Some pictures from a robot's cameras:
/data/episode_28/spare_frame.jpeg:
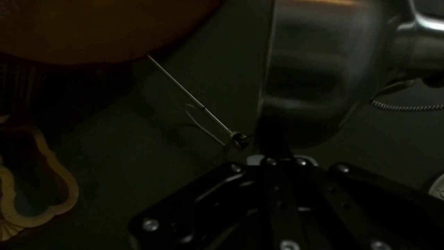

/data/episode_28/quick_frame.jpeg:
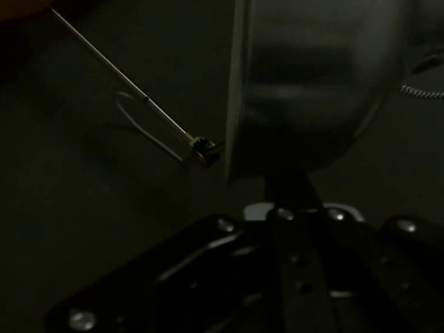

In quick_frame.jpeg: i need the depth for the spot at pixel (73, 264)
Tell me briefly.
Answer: The camera is 92.4 centimetres from the spot at pixel (73, 264).
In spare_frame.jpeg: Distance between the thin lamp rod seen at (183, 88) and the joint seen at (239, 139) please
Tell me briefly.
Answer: About 27.8 centimetres, straight-line.
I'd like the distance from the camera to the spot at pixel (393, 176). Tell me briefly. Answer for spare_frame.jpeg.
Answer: Maybe 71.5 centimetres.
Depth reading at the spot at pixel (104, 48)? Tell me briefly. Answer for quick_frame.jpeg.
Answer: It's about 99.1 centimetres away.
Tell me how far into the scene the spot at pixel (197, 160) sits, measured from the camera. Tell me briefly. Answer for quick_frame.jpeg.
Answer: Somewhere near 75.3 centimetres.
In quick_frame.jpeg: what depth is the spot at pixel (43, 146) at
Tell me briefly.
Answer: It's about 99.1 centimetres away.
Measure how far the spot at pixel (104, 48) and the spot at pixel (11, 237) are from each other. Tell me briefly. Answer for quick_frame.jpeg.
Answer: 48.3 centimetres or so.
